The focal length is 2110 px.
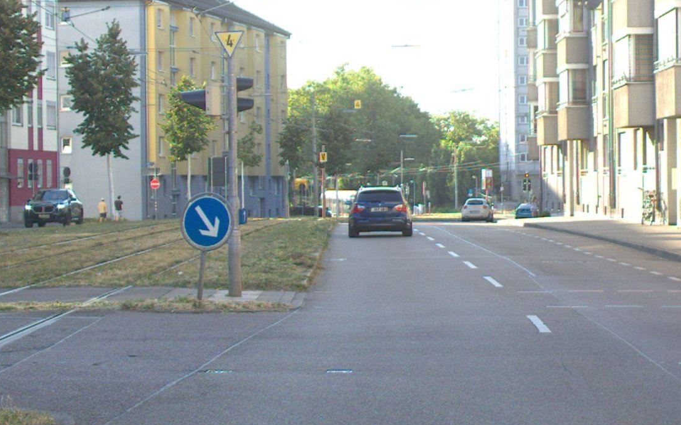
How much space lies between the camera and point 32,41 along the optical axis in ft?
202

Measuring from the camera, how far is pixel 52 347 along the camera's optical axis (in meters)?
18.6

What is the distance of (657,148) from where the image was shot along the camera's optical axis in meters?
66.6

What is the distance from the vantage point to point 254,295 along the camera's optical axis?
2720 centimetres

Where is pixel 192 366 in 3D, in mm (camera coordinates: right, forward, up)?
(-1184, 16934, -1229)

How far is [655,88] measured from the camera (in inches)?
2477

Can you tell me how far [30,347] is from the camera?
18.6 meters

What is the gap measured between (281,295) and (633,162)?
47141 mm

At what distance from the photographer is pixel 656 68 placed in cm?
6297

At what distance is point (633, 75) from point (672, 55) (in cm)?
1056

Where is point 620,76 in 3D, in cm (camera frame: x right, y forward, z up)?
(1029, 7734, 498)

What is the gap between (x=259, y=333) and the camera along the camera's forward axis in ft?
67.6

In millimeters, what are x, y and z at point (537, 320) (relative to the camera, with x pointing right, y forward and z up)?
(2163, 23078, -1172)

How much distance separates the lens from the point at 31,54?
200ft
